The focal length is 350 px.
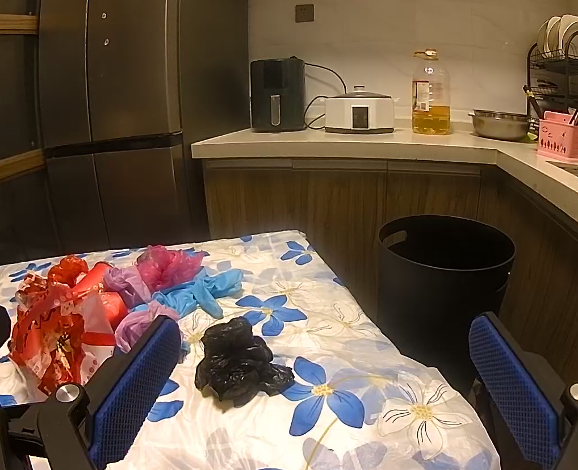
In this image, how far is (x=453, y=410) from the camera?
11.66 inches

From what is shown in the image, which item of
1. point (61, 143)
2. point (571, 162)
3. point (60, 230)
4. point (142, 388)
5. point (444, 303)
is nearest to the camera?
point (142, 388)

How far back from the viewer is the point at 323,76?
145.4 cm

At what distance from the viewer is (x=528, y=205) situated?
0.700 metres

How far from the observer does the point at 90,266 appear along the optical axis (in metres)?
0.615

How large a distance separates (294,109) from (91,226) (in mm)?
936

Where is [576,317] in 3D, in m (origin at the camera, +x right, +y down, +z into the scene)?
(0.493, 0.151, 0.445)

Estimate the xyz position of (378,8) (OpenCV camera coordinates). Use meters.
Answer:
(0.376, -1.004, 1.286)

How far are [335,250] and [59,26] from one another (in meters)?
1.359

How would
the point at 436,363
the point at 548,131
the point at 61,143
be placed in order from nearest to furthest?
the point at 436,363 → the point at 548,131 → the point at 61,143

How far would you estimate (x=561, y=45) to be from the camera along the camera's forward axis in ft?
2.775

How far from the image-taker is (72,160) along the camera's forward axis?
114.7cm

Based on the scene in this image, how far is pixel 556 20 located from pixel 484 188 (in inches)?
30.71

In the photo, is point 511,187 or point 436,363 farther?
point 511,187

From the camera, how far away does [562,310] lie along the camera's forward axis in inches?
19.64

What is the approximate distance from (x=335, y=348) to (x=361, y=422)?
0.112 metres

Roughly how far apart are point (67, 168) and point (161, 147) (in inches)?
19.67

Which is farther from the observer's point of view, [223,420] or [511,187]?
[511,187]

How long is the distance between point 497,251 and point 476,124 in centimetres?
93.7

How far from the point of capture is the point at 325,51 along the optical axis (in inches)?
55.72

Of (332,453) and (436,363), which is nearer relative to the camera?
(332,453)

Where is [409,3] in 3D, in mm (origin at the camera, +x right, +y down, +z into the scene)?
(512, -1028, 1238)

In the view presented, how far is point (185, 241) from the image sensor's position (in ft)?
3.820
